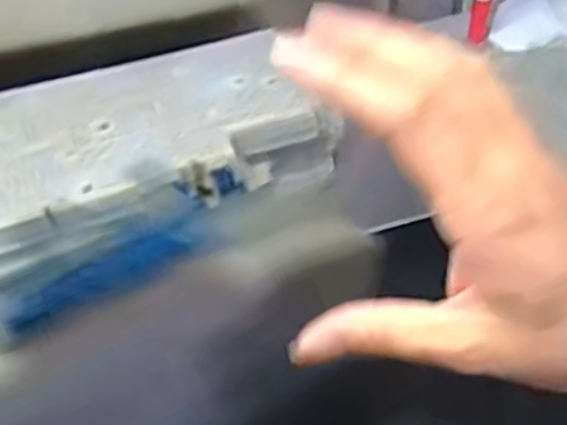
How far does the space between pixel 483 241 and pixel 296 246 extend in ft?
0.30

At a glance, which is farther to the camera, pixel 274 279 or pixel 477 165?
pixel 274 279

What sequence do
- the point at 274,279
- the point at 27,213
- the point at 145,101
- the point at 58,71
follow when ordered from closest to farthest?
the point at 274,279 → the point at 27,213 → the point at 145,101 → the point at 58,71

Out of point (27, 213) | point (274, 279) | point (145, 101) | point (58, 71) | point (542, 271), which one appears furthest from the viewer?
point (58, 71)

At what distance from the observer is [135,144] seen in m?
0.47

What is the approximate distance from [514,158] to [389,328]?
6.9cm

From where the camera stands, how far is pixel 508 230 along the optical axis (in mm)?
231

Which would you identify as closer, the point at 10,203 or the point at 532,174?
the point at 532,174

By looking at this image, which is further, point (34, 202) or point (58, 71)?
point (58, 71)

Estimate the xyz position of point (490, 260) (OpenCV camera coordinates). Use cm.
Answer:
(6.4, 1.5, 23.4)

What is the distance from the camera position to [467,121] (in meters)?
0.24

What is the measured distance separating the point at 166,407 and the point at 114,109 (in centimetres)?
22.8

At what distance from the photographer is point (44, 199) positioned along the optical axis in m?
0.45

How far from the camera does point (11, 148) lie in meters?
0.48

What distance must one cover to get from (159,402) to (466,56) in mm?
182

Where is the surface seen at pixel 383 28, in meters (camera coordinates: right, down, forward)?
(0.033, -0.060, 0.252)

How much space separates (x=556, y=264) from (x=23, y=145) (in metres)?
0.35

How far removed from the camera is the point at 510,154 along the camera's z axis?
241 mm

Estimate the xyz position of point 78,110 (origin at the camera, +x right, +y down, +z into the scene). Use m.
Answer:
(-0.125, -0.063, 0.496)

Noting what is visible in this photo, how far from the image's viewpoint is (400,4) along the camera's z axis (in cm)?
63.7

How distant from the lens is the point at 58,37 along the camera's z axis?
0.53m

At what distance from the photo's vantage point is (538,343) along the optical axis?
23.6 cm

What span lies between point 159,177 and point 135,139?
37 mm
